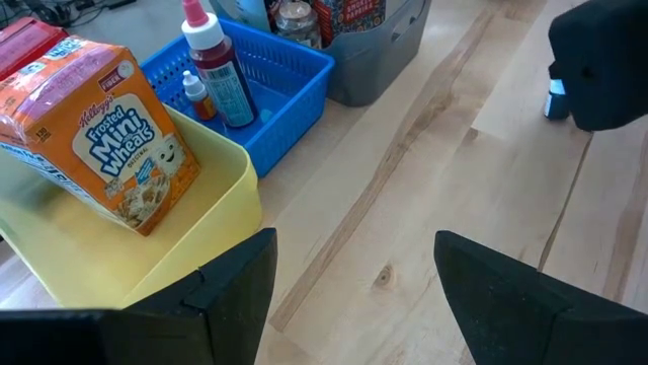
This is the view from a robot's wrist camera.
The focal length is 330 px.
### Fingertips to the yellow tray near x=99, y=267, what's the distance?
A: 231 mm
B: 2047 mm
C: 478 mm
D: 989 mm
A

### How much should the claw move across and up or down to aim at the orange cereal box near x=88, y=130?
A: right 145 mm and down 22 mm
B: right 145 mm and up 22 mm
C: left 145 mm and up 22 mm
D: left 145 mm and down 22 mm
C

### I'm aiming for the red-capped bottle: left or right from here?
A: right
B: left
B

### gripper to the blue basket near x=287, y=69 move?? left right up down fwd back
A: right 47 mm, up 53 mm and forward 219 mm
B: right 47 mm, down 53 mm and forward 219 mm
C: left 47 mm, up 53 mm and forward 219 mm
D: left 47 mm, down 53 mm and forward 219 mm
C

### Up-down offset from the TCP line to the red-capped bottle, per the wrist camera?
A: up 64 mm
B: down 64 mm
A

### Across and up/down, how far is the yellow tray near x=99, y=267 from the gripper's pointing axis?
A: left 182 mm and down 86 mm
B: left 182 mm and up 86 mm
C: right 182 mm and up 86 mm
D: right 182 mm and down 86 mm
A

